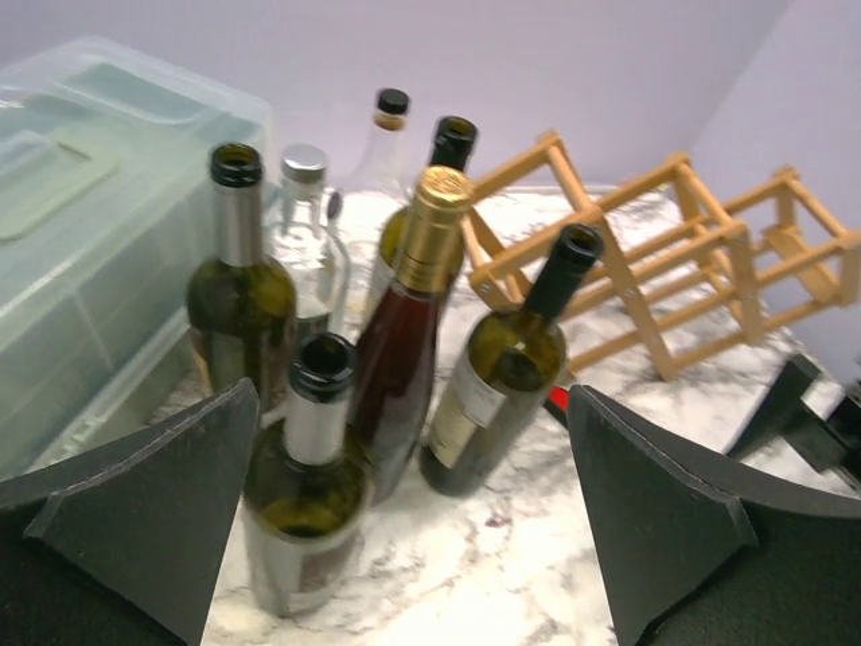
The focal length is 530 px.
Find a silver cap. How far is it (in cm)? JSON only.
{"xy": [303, 162], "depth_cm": 37.7}
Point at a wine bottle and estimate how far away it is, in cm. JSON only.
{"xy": [240, 295], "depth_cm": 33.3}
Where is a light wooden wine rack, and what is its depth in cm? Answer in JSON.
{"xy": [713, 241], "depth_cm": 47.8}
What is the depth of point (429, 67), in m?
0.68
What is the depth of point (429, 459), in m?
0.48
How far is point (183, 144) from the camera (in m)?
0.41
